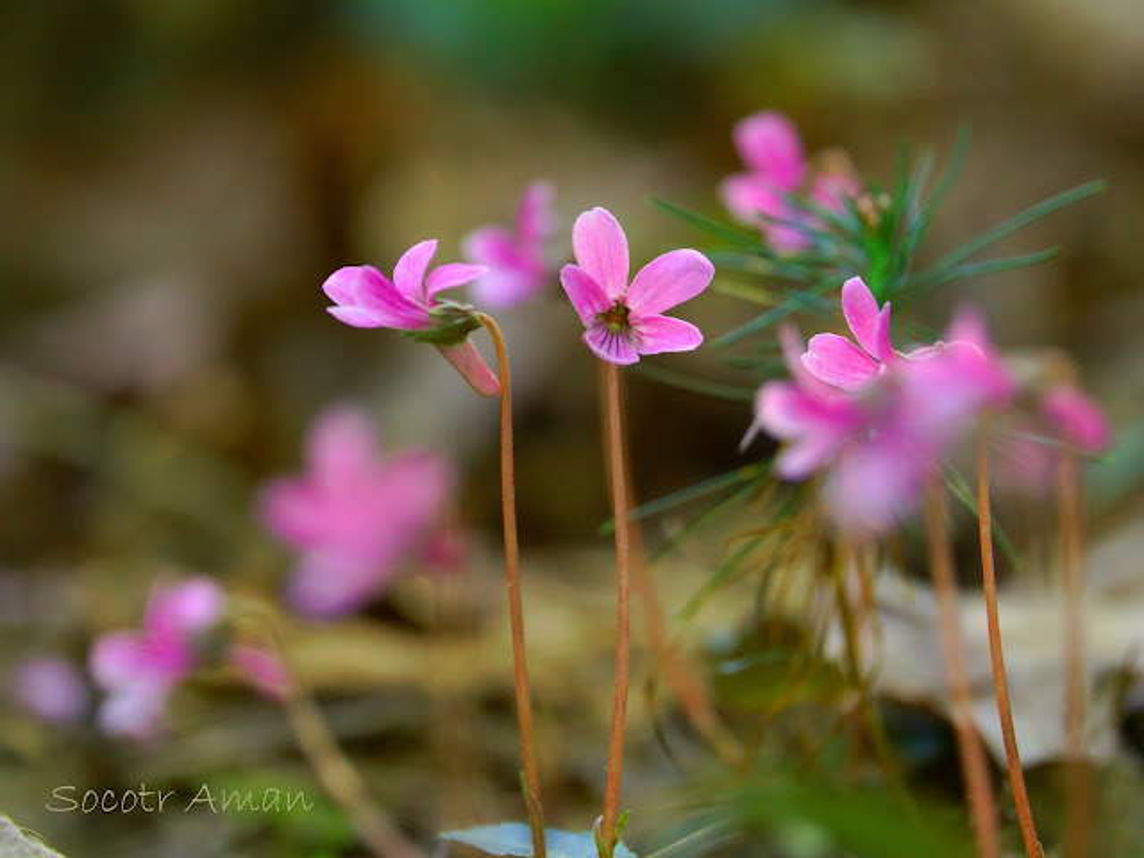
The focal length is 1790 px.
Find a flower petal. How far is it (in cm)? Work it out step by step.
Position in the image: (601, 251)
Edge pixels: (588, 211), (617, 297)
Apparent size = √((617 - 588)² + (297 - 211)²) = 91 px
Physical size ≈ 1.0 cm
Depth = focal length × physical size / apparent size = 1790 × 1.0 / 91 = 19.7 cm
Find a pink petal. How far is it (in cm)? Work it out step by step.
Position in the image: (372, 301)
Edge pixels: (326, 281), (429, 324)
Apparent size = √((429 - 326)² + (324 - 281)²) = 112 px
Physical size ≈ 1.2 cm
Depth = focal length × physical size / apparent size = 1790 × 1.2 / 112 = 19.2 cm
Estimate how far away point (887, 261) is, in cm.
24.0
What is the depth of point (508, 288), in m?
0.264
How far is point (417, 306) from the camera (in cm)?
20.1
